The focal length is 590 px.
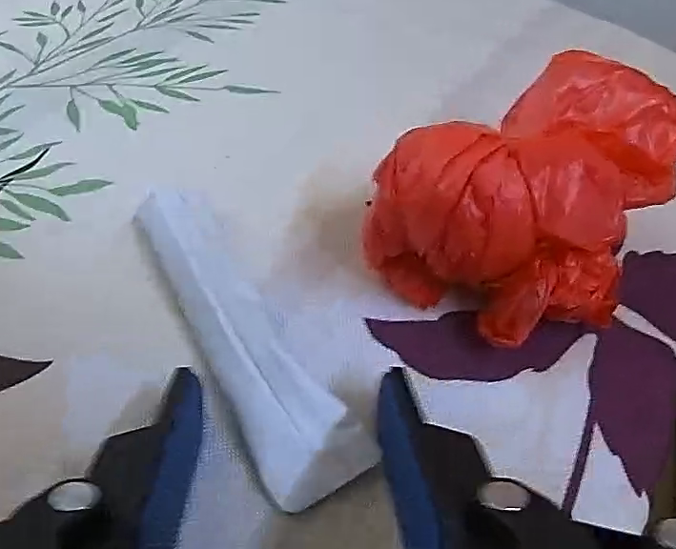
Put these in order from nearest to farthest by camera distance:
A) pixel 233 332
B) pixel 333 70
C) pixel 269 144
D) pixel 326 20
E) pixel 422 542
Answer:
pixel 422 542, pixel 233 332, pixel 269 144, pixel 333 70, pixel 326 20

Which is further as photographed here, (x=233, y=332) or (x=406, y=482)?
(x=233, y=332)

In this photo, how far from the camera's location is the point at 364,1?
292 millimetres

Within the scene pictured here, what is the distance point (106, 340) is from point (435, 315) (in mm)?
83

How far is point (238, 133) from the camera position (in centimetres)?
19.9

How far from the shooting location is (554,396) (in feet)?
0.43

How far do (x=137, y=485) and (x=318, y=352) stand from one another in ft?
0.21

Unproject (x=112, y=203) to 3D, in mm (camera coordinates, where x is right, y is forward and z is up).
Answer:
(-69, 171, 22)

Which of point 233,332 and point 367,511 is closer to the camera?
point 367,511

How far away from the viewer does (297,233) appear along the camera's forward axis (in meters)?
0.17

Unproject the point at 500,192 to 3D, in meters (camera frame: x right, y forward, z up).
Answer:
(0.035, 0.123, 0.017)

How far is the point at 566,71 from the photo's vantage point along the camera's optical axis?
14.5 centimetres

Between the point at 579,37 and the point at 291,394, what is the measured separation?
26.4 cm

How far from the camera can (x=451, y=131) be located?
0.13m

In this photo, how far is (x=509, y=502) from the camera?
0.08 m

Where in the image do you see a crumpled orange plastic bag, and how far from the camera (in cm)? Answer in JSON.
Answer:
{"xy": [519, 217], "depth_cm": 12.4}

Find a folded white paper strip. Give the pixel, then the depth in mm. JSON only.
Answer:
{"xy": [243, 349], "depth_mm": 134}

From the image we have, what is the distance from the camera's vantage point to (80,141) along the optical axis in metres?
0.19

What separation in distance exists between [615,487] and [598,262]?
0.05 m
